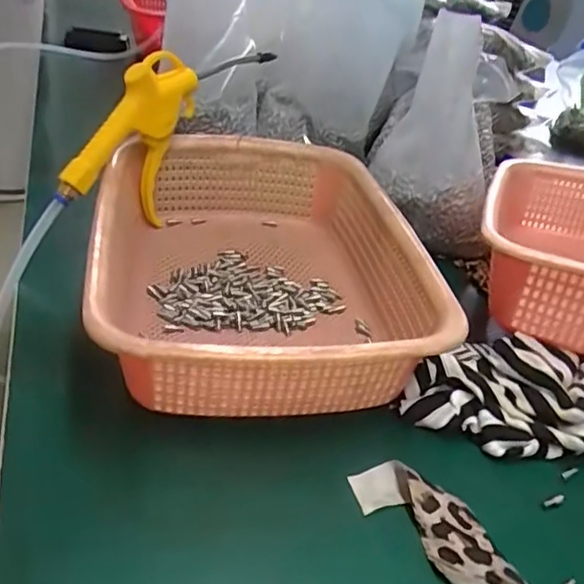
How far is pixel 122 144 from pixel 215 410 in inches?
9.87

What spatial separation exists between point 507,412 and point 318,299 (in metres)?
0.16

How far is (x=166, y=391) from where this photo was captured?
1.047ft

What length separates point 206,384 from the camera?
0.32m

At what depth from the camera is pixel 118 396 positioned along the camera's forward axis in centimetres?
38.8

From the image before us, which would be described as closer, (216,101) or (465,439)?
(465,439)

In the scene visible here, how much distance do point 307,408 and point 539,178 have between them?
40.0cm

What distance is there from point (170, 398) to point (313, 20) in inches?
17.22

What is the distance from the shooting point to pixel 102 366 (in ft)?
1.24

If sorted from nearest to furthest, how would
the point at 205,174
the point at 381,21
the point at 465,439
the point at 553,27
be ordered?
the point at 465,439 < the point at 205,174 < the point at 381,21 < the point at 553,27

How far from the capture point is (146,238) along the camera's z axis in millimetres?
508

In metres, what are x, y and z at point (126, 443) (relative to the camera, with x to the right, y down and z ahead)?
(-0.116, 0.106, 0.406)

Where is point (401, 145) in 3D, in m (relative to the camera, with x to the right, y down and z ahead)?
(0.099, -0.132, 0.530)

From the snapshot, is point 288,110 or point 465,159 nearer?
point 465,159

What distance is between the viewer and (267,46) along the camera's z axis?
22.62 inches

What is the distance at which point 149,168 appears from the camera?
491 millimetres

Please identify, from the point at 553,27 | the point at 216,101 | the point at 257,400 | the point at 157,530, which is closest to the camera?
the point at 257,400

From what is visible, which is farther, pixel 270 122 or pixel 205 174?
pixel 270 122

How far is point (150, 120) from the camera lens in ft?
1.57

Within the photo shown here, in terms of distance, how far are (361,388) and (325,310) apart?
0.12 m

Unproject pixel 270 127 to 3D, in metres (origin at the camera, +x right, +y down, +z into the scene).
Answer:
(-0.024, -0.182, 0.649)

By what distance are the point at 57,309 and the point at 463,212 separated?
0.35 m

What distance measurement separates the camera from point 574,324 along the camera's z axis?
390 mm
